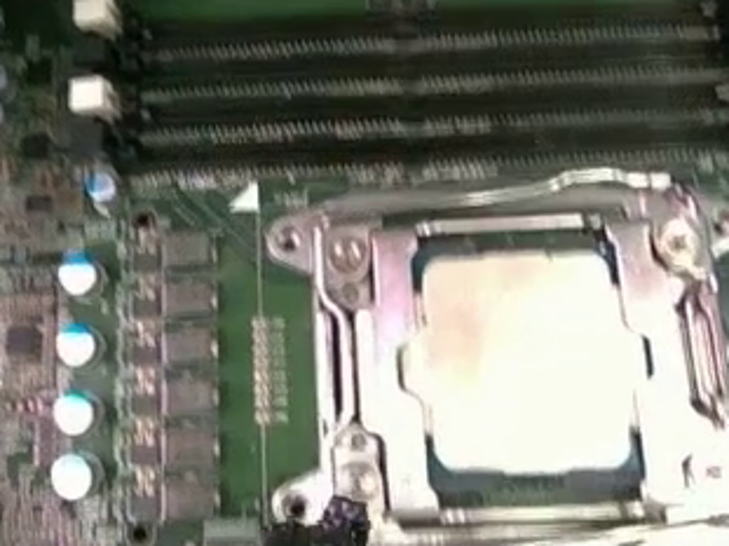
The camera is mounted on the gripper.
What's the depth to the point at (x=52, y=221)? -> Approx. 204 mm
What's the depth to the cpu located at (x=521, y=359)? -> Approx. 196 mm
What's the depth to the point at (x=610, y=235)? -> Approx. 203 mm
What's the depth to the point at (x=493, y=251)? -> Approx. 201 mm
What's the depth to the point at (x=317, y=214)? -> Approx. 207 mm
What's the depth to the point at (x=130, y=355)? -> Approx. 198 mm
